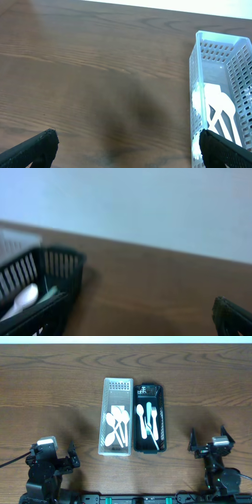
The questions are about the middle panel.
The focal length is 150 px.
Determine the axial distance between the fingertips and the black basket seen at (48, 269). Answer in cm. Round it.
24
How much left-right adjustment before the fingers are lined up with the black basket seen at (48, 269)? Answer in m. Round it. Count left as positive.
0.22
